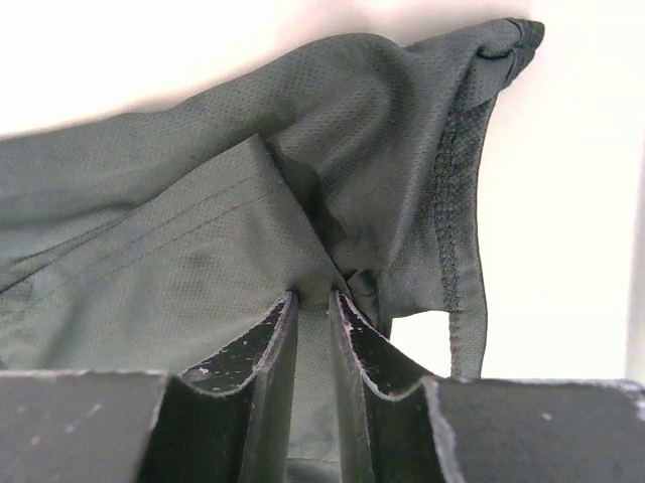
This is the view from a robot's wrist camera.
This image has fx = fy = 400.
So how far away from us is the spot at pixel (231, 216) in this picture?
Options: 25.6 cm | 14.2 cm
14.2 cm
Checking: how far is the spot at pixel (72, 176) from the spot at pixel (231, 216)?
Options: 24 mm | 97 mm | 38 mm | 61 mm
61 mm
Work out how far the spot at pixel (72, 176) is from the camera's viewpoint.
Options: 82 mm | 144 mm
144 mm
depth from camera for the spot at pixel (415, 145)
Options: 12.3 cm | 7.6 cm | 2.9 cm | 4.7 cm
12.3 cm
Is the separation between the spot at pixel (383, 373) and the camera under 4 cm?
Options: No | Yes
No
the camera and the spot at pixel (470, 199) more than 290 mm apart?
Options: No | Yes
No
